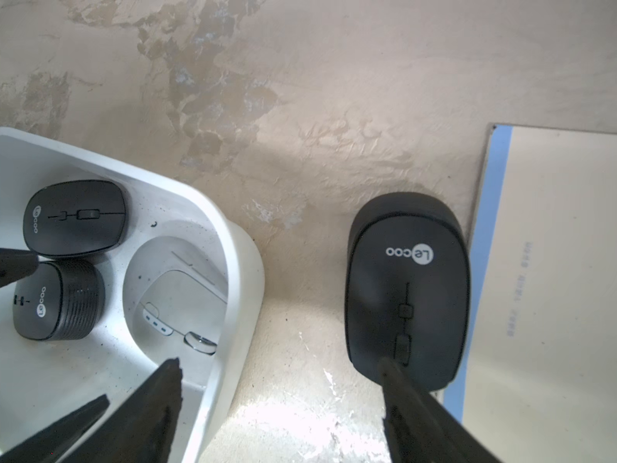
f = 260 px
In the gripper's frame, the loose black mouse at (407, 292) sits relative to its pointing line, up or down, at 0.6 cm up.
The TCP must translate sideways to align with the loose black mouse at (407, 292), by 6.1 cm to the right.
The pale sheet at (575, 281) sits 15.1 cm from the gripper's fingertips.
